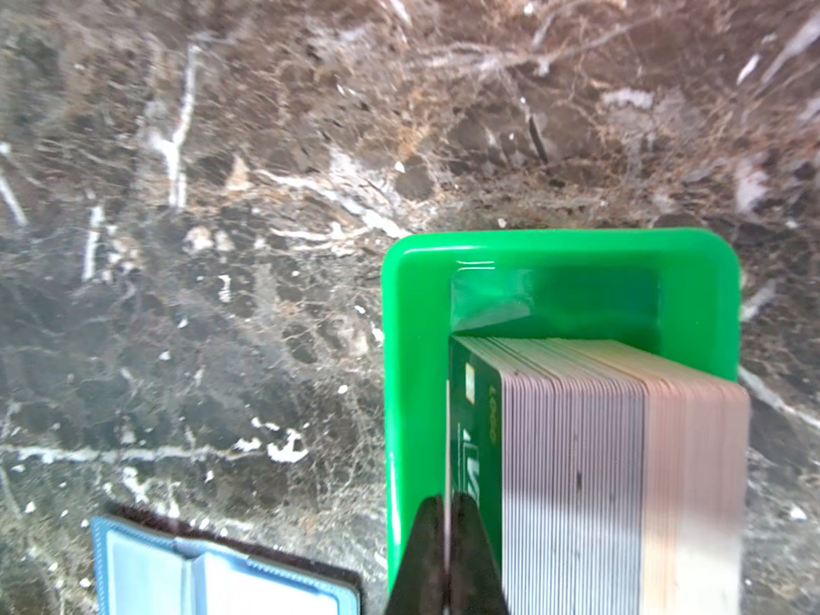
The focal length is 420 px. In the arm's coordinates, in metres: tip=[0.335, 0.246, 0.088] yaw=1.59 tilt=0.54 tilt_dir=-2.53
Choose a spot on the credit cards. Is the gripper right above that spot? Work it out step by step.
Credit cards: at (595, 474)
Going straight down, the gripper lands at: (475, 454)
Gap right in the image ~ 0.034 m
Gap up in the image ~ 0.003 m
Image right, in the arm's axes = (cos(yaw), sin(yaw)) = (cos(1.59), sin(1.59)) = (-0.019, 1.000)
Image up, in the arm's axes = (-sin(yaw), cos(yaw)) = (-1.000, -0.019)
Move = gap right * image right + gap up * image up = 0.034 * (-0.019, 1.000) + 0.003 * (-1.000, -0.019) = (-0.004, 0.034) m
Goal = tip + move = (0.335, 0.246) + (-0.004, 0.034) = (0.331, 0.280) m
Distance to move = sqrt((-0.004)**2 + 0.034**2) = 0.034 m
Lined up (within 0.02 m)? 0.034 >= 0.02, so no
